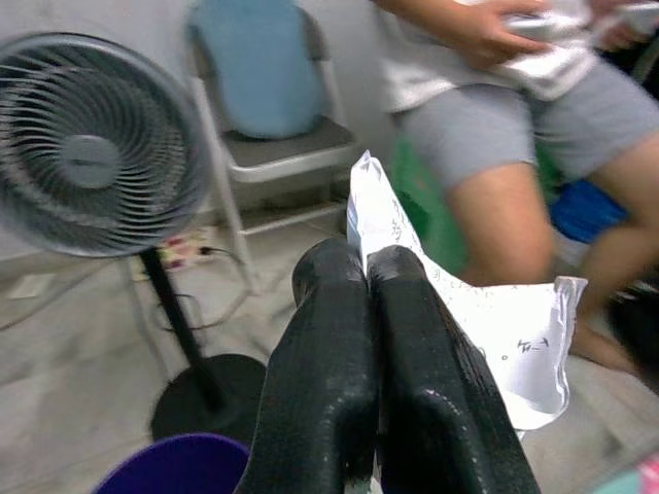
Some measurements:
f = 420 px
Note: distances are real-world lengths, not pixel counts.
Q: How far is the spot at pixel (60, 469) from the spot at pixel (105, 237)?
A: 64.1 cm.
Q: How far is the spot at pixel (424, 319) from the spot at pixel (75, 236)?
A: 55.0 cm.
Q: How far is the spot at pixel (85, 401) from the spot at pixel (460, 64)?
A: 105.9 cm.
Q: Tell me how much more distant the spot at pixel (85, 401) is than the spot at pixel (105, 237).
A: 44.5 cm.
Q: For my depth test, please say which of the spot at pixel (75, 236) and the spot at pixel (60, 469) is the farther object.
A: The spot at pixel (60, 469).
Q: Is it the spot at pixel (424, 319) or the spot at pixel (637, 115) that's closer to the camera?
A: The spot at pixel (424, 319).
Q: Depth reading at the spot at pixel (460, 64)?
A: 67.9 cm.
